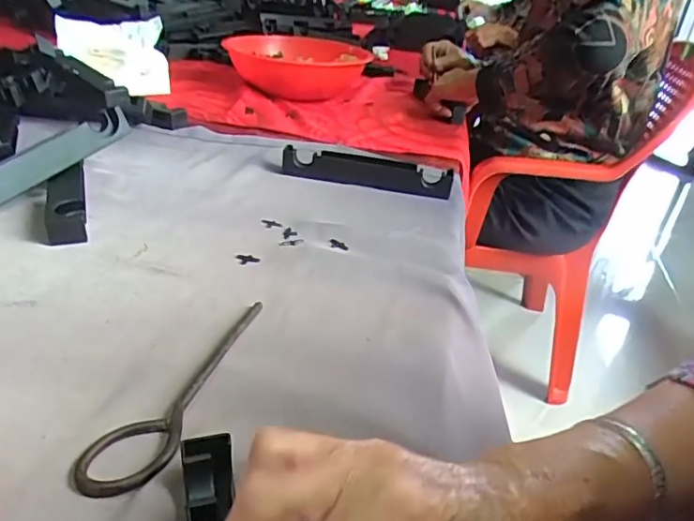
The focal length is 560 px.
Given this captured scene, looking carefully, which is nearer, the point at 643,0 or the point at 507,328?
the point at 643,0

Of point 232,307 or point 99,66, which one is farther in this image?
point 99,66

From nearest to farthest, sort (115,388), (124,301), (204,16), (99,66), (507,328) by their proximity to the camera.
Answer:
1. (115,388)
2. (124,301)
3. (99,66)
4. (204,16)
5. (507,328)

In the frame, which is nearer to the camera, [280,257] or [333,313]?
[333,313]

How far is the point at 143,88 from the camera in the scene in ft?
2.820

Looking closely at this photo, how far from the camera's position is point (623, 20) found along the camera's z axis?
2.200 feet

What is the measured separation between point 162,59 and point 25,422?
66.5cm

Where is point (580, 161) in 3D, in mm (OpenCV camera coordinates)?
(374, -159, 895)

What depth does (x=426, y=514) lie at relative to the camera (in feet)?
0.642

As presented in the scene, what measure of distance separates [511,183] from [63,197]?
664 mm

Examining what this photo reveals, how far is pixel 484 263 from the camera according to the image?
1004 mm

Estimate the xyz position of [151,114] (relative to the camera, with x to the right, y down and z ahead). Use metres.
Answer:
(-0.256, -0.191, 0.730)

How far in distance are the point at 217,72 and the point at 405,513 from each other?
931 mm

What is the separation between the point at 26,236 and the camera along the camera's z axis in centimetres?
47.8

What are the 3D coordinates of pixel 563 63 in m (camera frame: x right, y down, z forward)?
(0.280, -0.256, 0.722)

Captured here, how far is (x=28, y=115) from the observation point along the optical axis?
27.74 inches

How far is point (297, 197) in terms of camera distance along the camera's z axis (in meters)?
0.601

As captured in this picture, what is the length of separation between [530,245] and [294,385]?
27.78 inches

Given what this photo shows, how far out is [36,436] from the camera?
0.305m

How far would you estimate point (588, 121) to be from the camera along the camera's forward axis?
2.850 feet

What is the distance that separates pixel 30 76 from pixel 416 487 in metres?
0.673

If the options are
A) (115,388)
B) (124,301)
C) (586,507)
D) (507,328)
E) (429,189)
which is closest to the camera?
(586,507)

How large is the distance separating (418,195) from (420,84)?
0.496 metres
